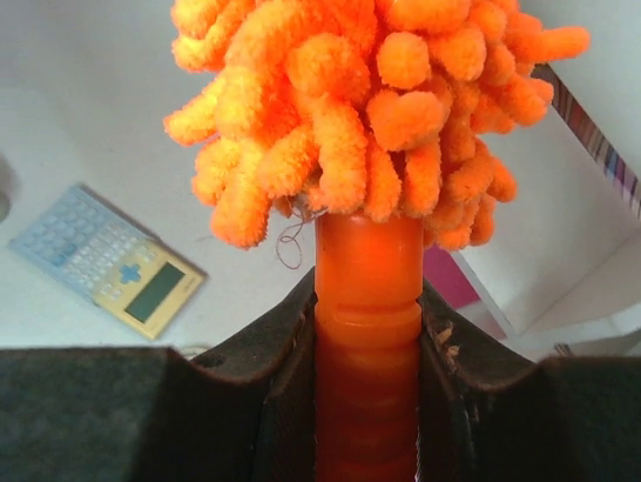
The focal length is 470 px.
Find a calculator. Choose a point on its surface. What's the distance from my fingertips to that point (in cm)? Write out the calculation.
Where the fingertips would meet: at (369, 278), depth ≈ 14.9 cm
Calculator: at (82, 242), depth ≈ 44.7 cm
Forward = object depth − fingertip depth = 44.7 − 14.9 = 29.8 cm
Right of the fingertips ≈ -28.1 cm
Down from the fingertips ≈ 0.1 cm
Straight-line distance = √(forward² + right² + down²) = √(29.8² + (-28.1)² + 0.1²) = 41.0 cm
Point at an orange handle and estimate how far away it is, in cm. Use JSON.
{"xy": [369, 262], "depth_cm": 10.0}
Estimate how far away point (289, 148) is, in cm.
8.3
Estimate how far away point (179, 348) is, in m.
0.452
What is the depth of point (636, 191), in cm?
35.0
